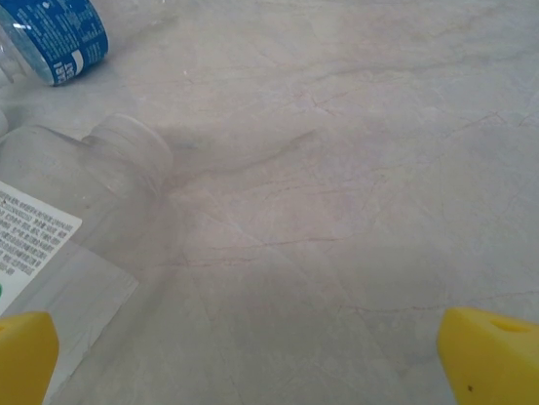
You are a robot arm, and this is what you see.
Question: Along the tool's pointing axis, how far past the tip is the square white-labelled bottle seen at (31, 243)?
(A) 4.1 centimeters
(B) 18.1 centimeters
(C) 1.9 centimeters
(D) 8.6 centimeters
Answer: A

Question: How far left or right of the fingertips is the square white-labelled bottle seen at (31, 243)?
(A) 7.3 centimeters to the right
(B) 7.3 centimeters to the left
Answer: B

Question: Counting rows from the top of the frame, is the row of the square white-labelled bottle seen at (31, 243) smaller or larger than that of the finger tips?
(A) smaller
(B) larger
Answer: A

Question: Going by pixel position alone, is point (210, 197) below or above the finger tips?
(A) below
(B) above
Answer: B

